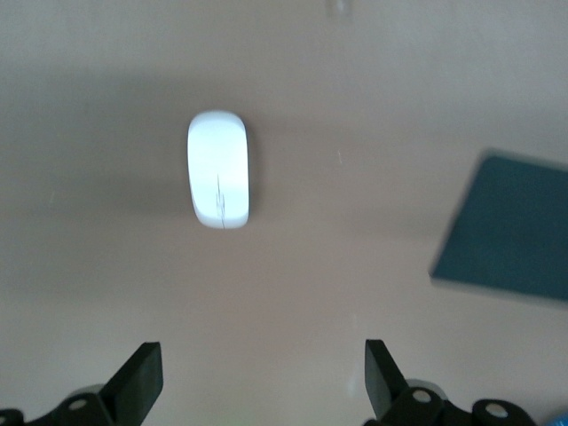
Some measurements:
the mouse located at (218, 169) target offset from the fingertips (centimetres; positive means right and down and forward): [-5.6, -9.3, 17.7]
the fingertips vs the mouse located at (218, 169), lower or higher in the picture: lower
